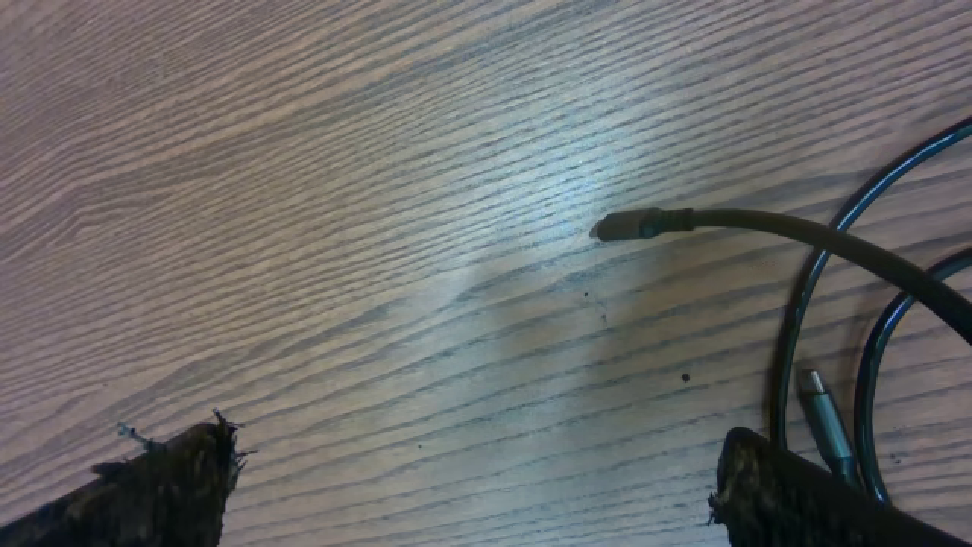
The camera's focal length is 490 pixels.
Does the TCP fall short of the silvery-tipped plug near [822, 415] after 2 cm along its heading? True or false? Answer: true
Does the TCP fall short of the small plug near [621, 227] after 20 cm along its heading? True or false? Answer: false
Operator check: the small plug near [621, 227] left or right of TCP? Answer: right
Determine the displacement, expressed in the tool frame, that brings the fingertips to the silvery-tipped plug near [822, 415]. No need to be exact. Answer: 11 cm right, 4 cm down, 6 cm forward
